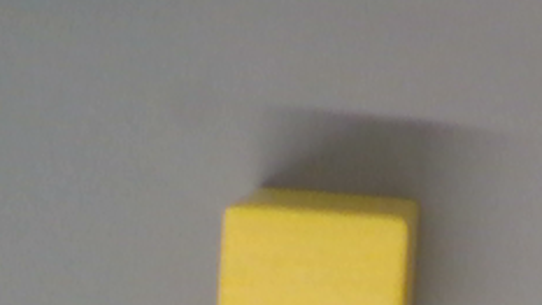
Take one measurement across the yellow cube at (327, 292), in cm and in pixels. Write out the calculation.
Real span ≈ 4.5 cm
Edges: (220, 285), (410, 299)
Apparent span = √((410 - 220)² + (299 - 285)²) = 191 px
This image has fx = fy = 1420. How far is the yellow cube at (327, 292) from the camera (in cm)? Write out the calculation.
Distance = focal length × real span / apparent span = 1420 × 4.5 / 191 = 33.5 cm
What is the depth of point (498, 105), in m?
0.373
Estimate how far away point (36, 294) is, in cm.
37.9
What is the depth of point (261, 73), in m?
0.374
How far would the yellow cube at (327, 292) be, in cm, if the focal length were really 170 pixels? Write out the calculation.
Distance = focal length × real span / apparent span = 170 × 4.5 / 191 = 4.0 cm
